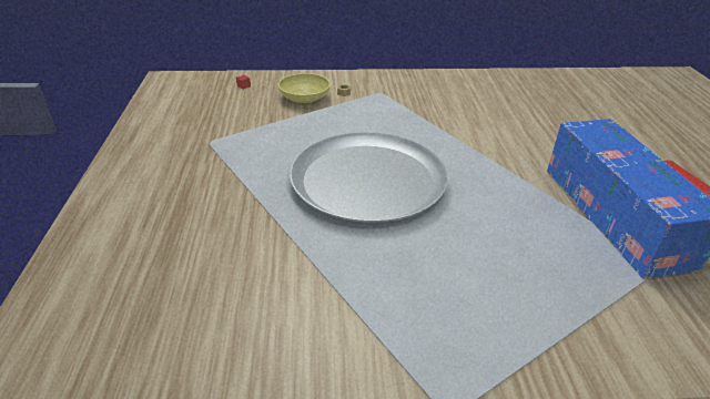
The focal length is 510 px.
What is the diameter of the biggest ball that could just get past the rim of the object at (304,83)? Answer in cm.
9.3
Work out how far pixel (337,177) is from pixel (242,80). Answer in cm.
37.1
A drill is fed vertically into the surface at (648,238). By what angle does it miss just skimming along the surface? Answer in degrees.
0
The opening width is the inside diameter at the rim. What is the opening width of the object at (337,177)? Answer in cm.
22.5
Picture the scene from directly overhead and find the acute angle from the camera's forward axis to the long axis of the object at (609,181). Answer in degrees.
12
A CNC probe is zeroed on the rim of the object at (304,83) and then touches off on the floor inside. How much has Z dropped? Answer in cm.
2.7
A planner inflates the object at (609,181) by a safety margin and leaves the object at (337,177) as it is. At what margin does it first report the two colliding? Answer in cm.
16.5
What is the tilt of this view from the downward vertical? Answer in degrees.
53
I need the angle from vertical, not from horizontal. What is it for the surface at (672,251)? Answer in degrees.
0
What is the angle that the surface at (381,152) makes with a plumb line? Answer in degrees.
89
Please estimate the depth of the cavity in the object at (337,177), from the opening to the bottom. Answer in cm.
1.5
